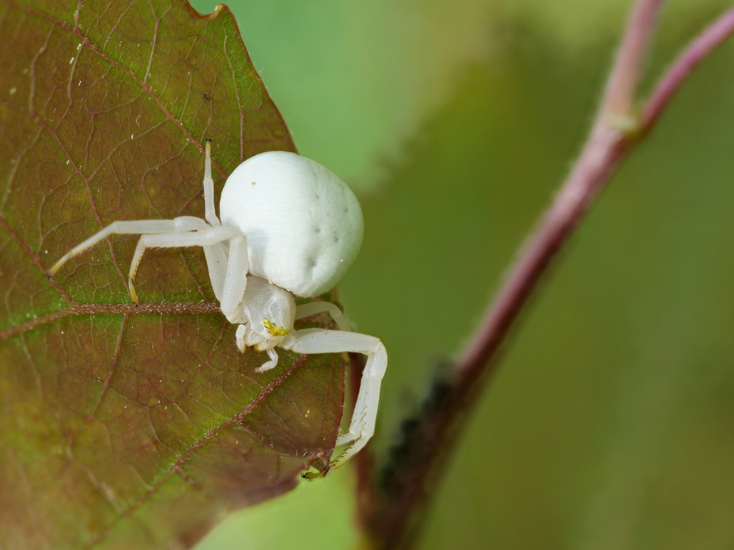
Q1. From the camera, how far is the white crab spider?
A1. 4.3 centimeters

Q2. From the camera, how far is pixel (8, 258)?
A2. 3.3 centimeters

Q3. From the camera, how far is pixel (305, 252)?
A3. 4.2 centimeters

Q4. From the camera, how far is pixel (169, 390)?
A4. 3.6 centimeters

